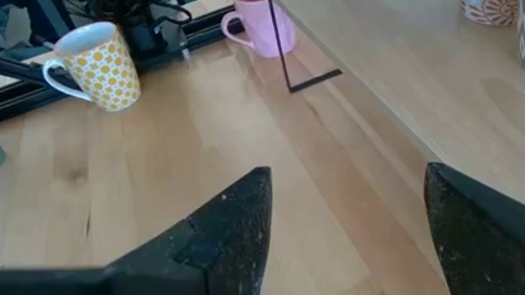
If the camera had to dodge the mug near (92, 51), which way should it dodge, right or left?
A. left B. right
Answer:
B.
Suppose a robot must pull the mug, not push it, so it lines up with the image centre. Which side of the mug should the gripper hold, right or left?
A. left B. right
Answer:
B.
